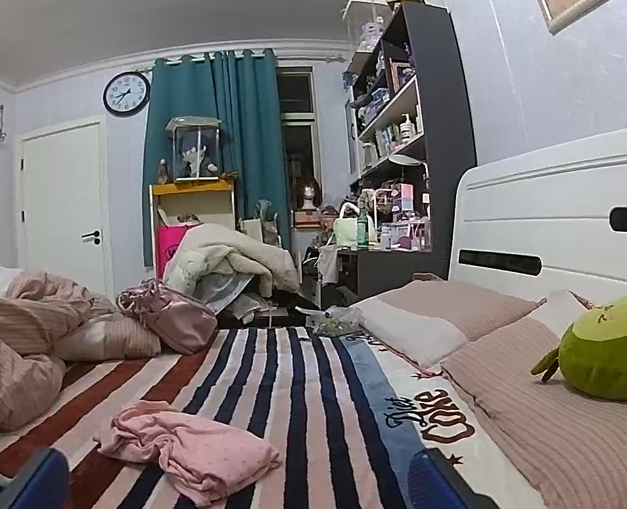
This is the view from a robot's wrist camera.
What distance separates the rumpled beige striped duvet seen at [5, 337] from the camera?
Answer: 62.3 cm
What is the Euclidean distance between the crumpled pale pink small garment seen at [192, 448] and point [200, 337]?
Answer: 69.9 cm
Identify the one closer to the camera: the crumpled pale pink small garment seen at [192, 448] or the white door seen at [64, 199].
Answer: the crumpled pale pink small garment
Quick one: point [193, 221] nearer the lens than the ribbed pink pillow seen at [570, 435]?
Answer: no
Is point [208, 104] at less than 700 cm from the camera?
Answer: yes
